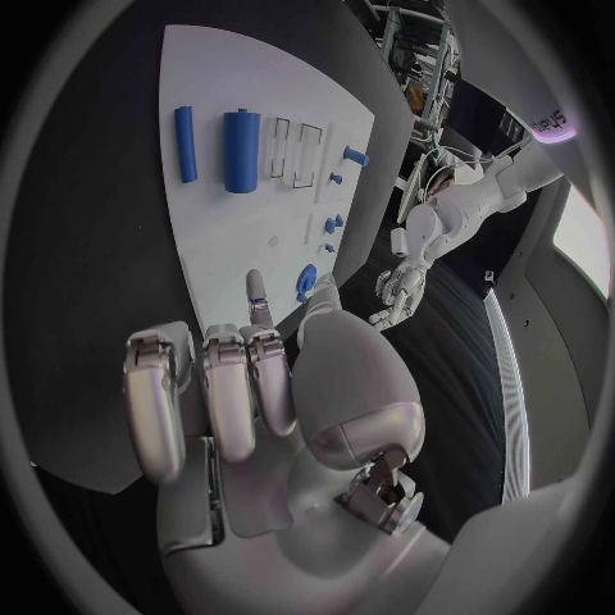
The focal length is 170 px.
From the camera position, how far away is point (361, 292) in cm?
118.9

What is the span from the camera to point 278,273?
303 mm

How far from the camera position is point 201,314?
0.198 m

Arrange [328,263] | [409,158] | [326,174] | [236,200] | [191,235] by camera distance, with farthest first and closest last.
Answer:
[409,158], [328,263], [326,174], [236,200], [191,235]

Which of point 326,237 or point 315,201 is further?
point 326,237

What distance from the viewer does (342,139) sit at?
0.237m

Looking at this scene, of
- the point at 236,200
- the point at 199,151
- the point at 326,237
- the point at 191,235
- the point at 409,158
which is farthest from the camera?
the point at 409,158

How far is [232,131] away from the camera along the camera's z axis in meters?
0.108

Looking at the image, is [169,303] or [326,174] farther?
[326,174]

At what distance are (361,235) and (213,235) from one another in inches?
21.80

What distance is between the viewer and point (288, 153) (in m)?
0.173

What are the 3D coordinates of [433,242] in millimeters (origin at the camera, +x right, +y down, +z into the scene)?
(291, -115, 307)

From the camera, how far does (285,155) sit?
17.2 centimetres

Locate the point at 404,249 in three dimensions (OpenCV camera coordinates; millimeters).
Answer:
(236, -108, 352)

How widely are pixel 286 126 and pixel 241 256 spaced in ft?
0.463

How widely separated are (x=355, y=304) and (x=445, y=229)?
808 millimetres

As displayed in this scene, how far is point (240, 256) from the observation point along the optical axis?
0.213m

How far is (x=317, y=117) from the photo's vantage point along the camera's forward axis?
180 millimetres

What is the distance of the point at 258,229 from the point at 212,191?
3.18 inches

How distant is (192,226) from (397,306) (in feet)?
1.234

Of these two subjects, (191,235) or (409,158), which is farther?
(409,158)

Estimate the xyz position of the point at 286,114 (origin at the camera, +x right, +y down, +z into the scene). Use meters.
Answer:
(-0.020, -0.179, 0.151)

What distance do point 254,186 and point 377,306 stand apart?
1135mm
